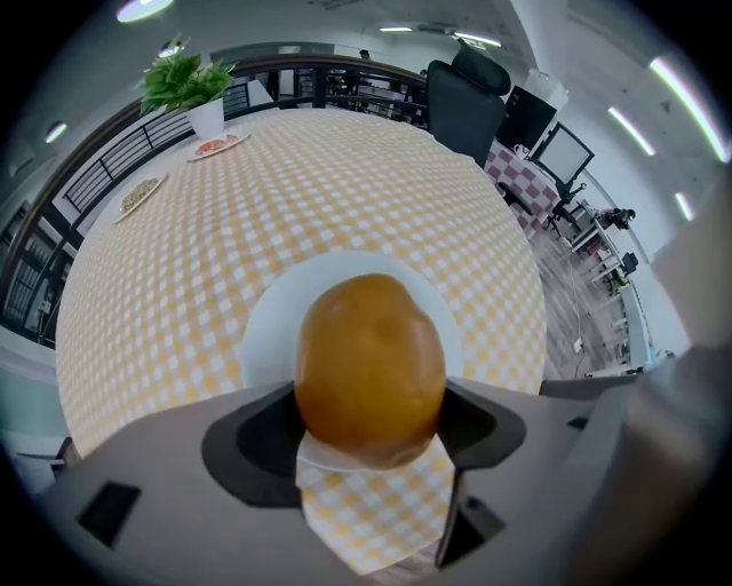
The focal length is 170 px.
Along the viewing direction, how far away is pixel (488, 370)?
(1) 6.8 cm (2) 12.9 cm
2
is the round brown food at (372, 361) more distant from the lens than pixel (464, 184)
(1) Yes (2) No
2
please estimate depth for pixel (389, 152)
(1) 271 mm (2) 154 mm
1
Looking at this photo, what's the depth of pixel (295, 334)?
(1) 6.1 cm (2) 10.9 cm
2
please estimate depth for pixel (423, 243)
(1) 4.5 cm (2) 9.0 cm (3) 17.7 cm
3
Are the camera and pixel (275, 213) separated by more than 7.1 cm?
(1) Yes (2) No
1
